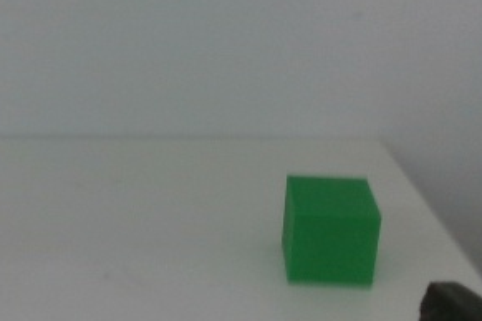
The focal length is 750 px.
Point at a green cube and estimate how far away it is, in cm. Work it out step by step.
Location: (332, 217)
Edges: (329, 282), (333, 177)
Size in pixels = sqrt((333 - 329)^2 + (282 - 177)^2) = 105 px
True size ≈ 6.4 cm
Distance = focal length * true size / size in pixels = 750 * 6.4 / 105 = 45.7 cm
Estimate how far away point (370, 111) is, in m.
0.654
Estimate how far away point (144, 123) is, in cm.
65.7
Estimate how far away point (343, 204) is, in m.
0.441
